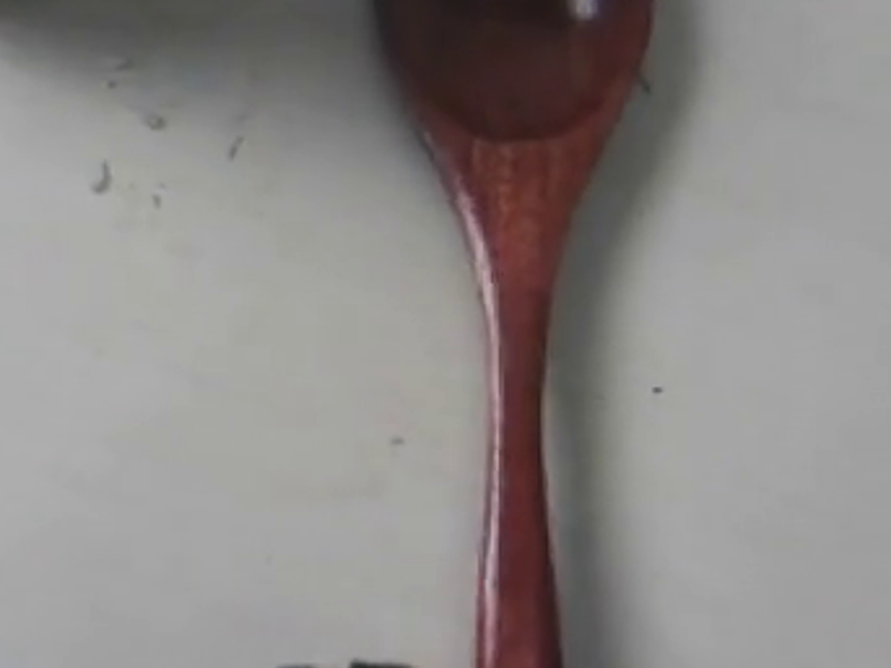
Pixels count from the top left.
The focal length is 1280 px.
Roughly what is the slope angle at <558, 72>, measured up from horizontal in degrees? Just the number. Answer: 9
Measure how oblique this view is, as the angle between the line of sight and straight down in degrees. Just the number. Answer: 19
